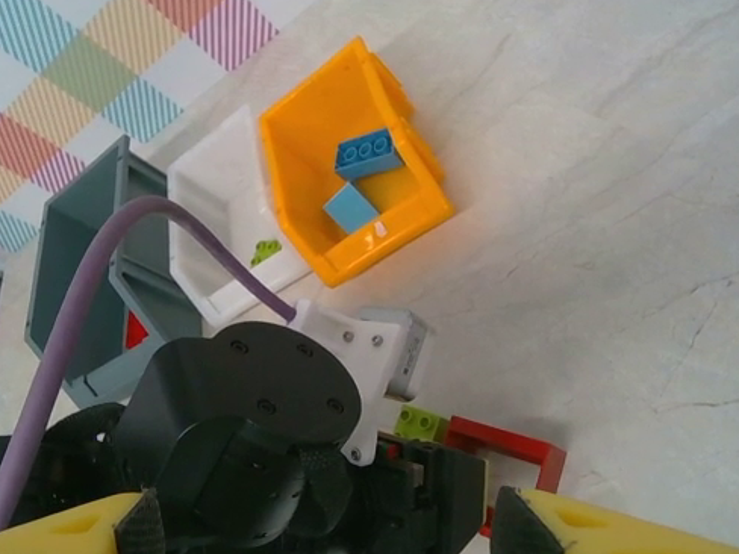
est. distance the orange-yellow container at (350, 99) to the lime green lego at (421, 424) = 11.9 inches.
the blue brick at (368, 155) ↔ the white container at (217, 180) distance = 7.5 inches.
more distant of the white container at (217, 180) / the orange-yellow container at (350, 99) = The white container.
